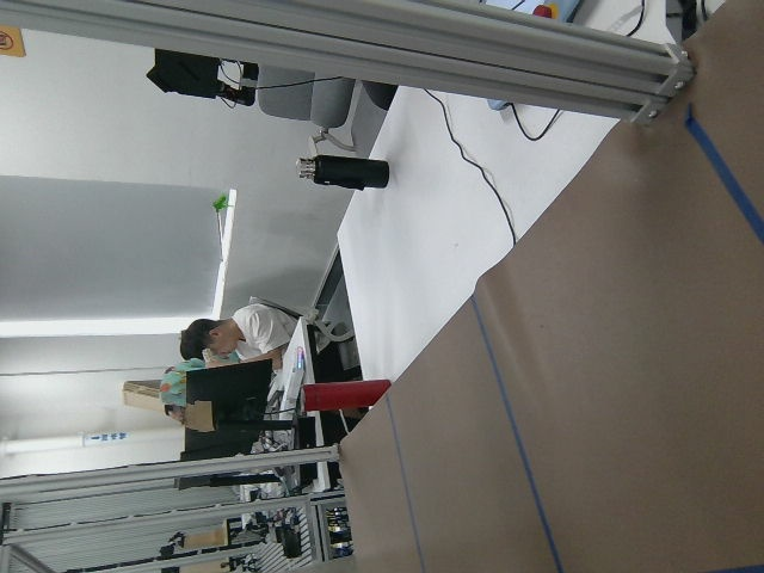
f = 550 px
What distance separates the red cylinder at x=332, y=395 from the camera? 1305 mm from the camera.
